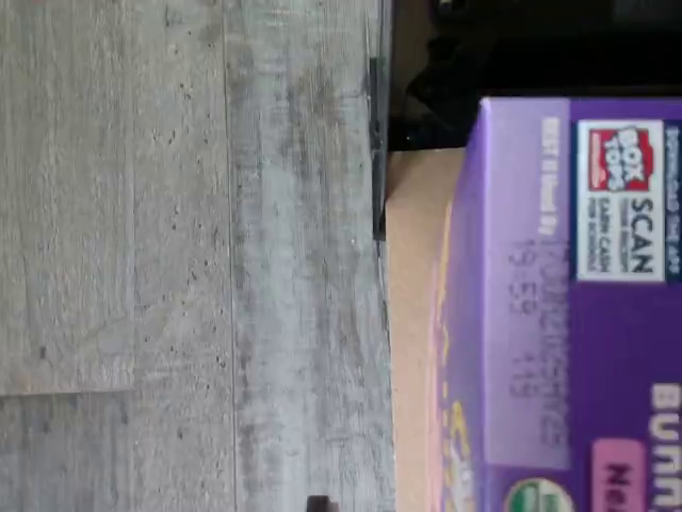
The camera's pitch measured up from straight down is 8 deg.
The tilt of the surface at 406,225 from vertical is 84 deg.
